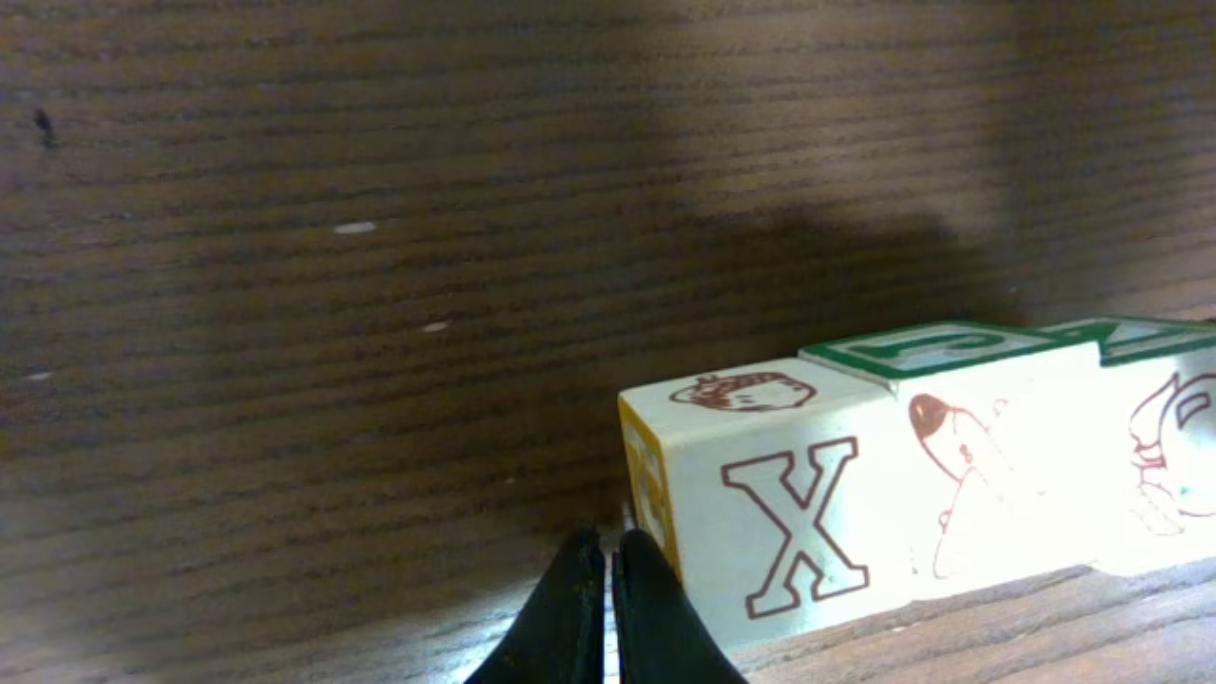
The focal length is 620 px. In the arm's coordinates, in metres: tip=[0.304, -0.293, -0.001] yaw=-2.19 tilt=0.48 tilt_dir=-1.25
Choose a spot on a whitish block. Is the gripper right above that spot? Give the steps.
Whitish block: pixel (766, 462)
Where the gripper would land: (594, 543)
Error right in the image ≈ 0.015 m
Error up in the image ≈ 0.019 m
Image right, in the arm's axes = (cos(yaw), sin(yaw)) = (cos(-2.19), sin(-2.19)) = (-0.580, -0.814)
Image up, in the arm's axes = (-sin(yaw), cos(yaw)) = (0.814, -0.580)
Move = error right × image right + error up × image up = 0.015 × (-0.580, -0.814) + 0.019 × (0.814, -0.580) = (0.007, -0.023) m
Goal = tip + move = (0.304, -0.293) + (0.007, -0.023) = (0.311, -0.316) m
Length of the move = √(0.007² + (-0.023)²) = 0.024 m
Lined up (within 0.02 m)? 0.024 ≥ 0.02, so no
